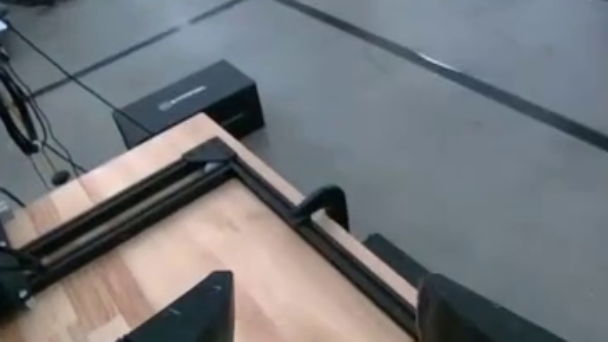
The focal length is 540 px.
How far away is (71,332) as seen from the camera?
603 mm

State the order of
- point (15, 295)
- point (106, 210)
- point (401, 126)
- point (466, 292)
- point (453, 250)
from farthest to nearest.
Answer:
point (401, 126) → point (453, 250) → point (106, 210) → point (15, 295) → point (466, 292)

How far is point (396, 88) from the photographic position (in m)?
2.409

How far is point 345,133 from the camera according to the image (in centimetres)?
222.6

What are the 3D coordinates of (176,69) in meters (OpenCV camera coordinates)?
(-0.662, -0.522, 2.821)

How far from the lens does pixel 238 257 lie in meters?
0.656

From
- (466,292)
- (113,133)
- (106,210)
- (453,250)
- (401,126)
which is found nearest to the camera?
(466,292)

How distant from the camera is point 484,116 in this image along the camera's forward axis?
2175 millimetres

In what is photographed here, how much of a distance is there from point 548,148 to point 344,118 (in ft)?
2.563

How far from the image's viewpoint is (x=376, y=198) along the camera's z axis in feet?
6.317

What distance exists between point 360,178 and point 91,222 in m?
1.385

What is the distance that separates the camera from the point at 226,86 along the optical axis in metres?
2.187

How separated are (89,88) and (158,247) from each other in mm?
2362

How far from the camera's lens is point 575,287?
155.5 cm

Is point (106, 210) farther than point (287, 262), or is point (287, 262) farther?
point (106, 210)

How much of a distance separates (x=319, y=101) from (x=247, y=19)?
0.982m

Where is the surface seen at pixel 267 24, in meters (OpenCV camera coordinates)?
(-0.207, -0.803, 3.040)

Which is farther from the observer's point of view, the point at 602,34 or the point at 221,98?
the point at 602,34

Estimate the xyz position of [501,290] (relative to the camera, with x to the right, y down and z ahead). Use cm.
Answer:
(56.6, 34.6, 157.6)

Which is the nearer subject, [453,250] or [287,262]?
[287,262]

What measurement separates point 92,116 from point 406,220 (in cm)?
160.6

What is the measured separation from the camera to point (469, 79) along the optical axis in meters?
2.383

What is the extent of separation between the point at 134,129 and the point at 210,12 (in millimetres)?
1428
